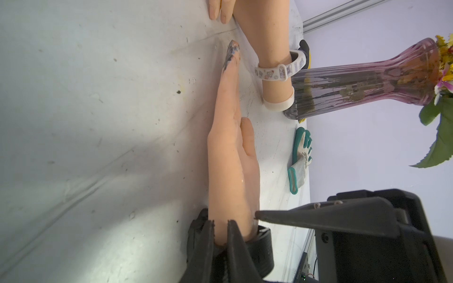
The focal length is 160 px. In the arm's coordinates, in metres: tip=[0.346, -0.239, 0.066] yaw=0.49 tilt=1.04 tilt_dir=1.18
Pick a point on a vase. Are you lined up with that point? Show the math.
Vase: at (401, 79)
Spot straight below the gripper: (172, 212)
Offset right in the picture ~ 0.286 m
Offset up in the picture ~ 0.156 m
Picture right, in the arm's axes = (cos(yaw), sin(yaw)) = (cos(0.49), sin(0.49)) = (0.882, 0.471)
Picture up, in the arm's axes = (-sin(yaw), cos(yaw)) = (-0.471, 0.882)
Move = offset right * picture right + offset up * picture up = 0.286 * (0.882, 0.471) + 0.156 * (-0.471, 0.882) = (0.179, 0.272) m
New position = tip + move = (0.346, -0.239) + (0.179, 0.272) = (0.525, 0.033) m
Length of the move = sqrt(0.179**2 + 0.272**2) = 0.326 m
Lined up (within 0.02 m)? 0.326 >= 0.02, so no
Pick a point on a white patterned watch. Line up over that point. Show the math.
White patterned watch: at (279, 73)
Spot straight below the gripper: (172, 212)
Offset right in the picture ~ 0.115 m
Offset up in the picture ~ 0.139 m
Picture right, in the arm's axes = (cos(yaw), sin(yaw)) = (cos(0.49), sin(0.49)) = (0.882, 0.471)
Picture up, in the arm's axes = (-sin(yaw), cos(yaw)) = (-0.471, 0.882)
Move = offset right * picture right + offset up * picture up = 0.115 * (0.882, 0.471) + 0.139 * (-0.471, 0.882) = (0.036, 0.177) m
New position = tip + move = (0.346, -0.239) + (0.036, 0.177) = (0.382, -0.062) m
Length of the move = sqrt(0.036**2 + 0.177**2) = 0.181 m
Lined up before the move (within 0.02 m)? 0.181 >= 0.02, so no
